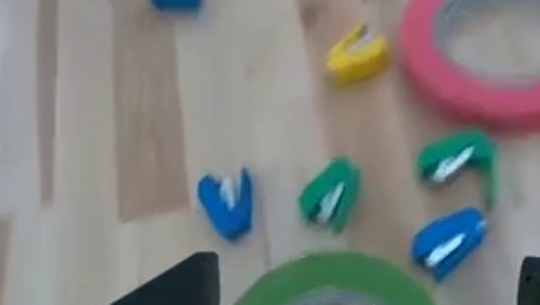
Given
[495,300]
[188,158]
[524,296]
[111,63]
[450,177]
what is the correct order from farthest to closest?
[111,63] > [188,158] > [450,177] > [495,300] > [524,296]

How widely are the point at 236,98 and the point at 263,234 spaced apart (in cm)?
9.5

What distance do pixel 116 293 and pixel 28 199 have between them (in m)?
0.095

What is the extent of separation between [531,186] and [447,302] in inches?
3.06

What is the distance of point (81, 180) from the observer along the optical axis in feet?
1.268

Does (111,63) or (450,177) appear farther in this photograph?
(111,63)

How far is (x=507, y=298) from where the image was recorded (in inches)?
11.27

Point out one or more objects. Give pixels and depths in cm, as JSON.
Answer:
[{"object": "small staple removers", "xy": [225, 203], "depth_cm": 33.6}]

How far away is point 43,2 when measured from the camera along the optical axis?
18.56 inches

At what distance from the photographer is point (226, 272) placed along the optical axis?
13.10 inches

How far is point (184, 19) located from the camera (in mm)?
427

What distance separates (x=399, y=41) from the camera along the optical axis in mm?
370

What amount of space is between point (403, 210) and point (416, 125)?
5.2cm

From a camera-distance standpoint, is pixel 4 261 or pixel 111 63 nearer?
pixel 4 261

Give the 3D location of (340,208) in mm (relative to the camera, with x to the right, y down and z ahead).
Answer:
(39, 30, 319)

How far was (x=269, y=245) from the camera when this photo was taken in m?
0.333

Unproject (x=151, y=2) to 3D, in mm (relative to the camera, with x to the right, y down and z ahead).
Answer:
(-82, -104, 428)

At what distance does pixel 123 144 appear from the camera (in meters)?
0.391
